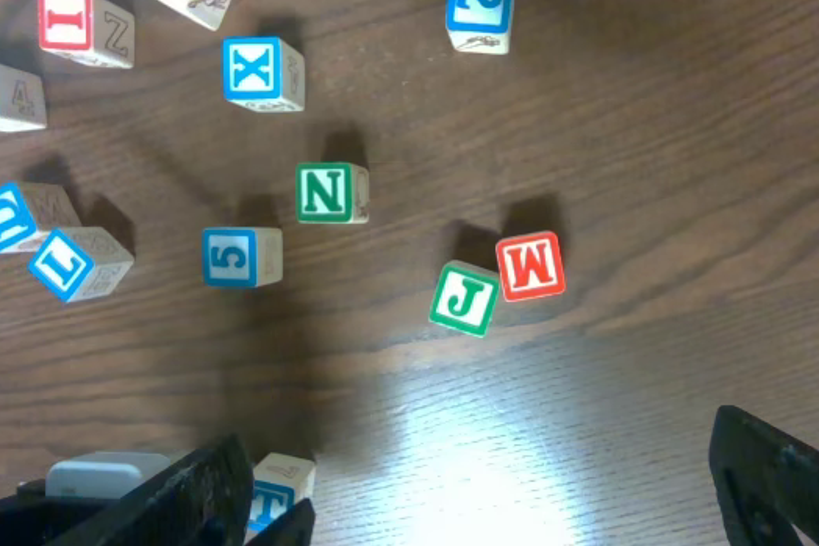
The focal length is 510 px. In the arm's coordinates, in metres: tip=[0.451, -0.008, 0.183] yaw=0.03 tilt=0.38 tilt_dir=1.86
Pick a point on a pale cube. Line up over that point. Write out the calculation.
Pale cube: at (86, 27)
Spot straight below the gripper: (501, 319)
Gap right in the image ≈ -0.215 m
Gap up in the image ≈ 0.152 m
Image right, in the arm's axes = (cos(yaw), sin(yaw)) = (cos(0.03), sin(0.03)) = (1.000, 0.030)
Image up, in the arm's axes = (-sin(yaw), cos(yaw)) = (-0.030, 1.000)
Move = gap right × image right + gap up × image up = -0.215 × (1.000, 0.030) + 0.152 × (-0.030, 1.000) = (-0.220, 0.146) m
Target = tip + move = (0.451, -0.008) + (-0.220, 0.146) = (0.231, 0.138) m
Distance to move = √((-0.220)² + 0.146²) = 0.264 m
Lined up already (within 0.02 m)? 0.264 ≥ 0.02, so no
